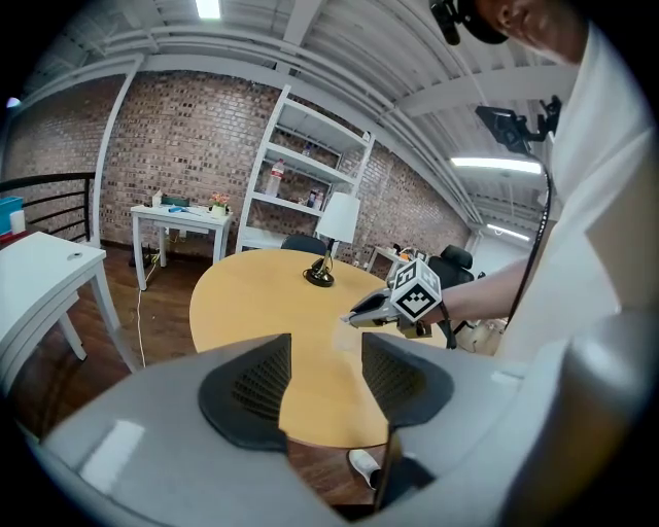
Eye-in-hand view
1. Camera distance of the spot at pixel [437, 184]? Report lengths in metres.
2.932 m
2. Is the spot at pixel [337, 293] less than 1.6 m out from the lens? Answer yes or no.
yes
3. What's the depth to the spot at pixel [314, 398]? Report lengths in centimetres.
22.8 cm
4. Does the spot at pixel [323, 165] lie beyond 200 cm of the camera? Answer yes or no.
no
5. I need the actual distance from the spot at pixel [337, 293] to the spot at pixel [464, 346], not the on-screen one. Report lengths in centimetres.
270.5 cm
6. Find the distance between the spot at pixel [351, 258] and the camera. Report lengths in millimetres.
2738 mm
